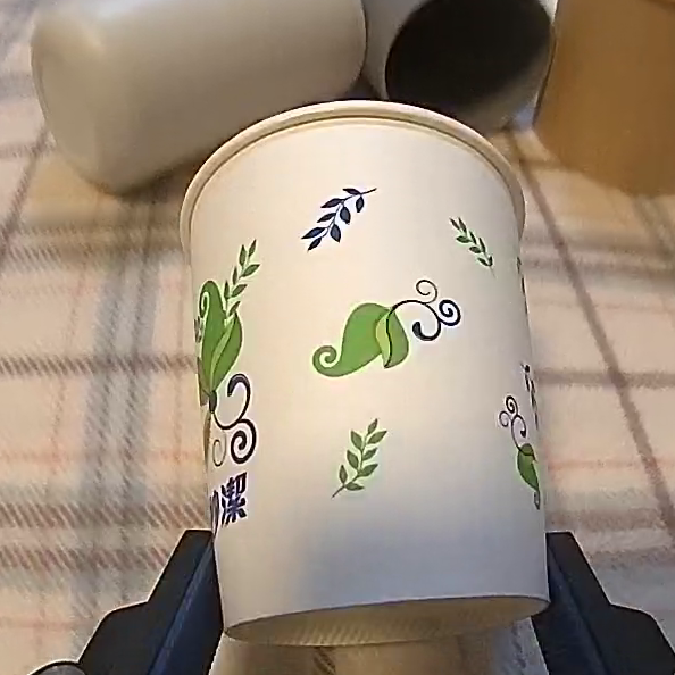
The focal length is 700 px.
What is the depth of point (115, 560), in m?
0.146
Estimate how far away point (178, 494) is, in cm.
15.9
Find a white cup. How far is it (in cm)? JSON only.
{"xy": [355, 235], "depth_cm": 10.7}
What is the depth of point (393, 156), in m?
0.113
